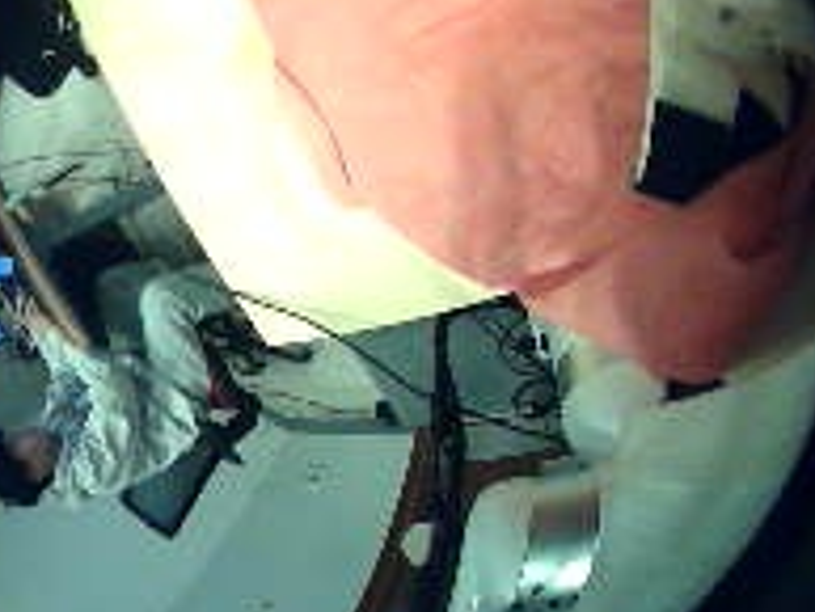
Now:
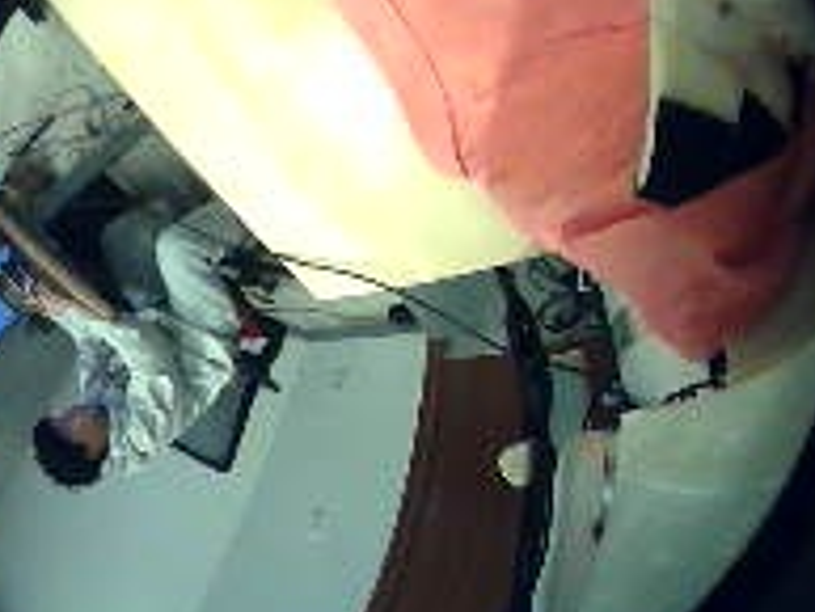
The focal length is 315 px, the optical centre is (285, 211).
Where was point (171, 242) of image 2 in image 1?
[157, 291]
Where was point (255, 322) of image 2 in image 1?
[231, 393]
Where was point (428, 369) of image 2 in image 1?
[409, 474]
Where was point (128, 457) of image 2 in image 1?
[68, 490]
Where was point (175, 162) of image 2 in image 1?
[181, 226]
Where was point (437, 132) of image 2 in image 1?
[336, 159]
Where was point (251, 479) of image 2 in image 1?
[199, 555]
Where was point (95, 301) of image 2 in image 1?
[76, 329]
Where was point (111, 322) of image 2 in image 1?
[85, 352]
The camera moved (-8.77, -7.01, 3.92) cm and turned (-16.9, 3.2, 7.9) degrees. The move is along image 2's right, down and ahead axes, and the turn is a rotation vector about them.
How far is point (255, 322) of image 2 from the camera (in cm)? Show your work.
Same point in image 1: (231, 393)
Lens distortion: too large to triangulate
Estimated depth ~ 129.7 cm
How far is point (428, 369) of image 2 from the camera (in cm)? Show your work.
Same point in image 1: (409, 474)
Lens distortion: too large to triangulate
Estimated depth ~ 146.5 cm
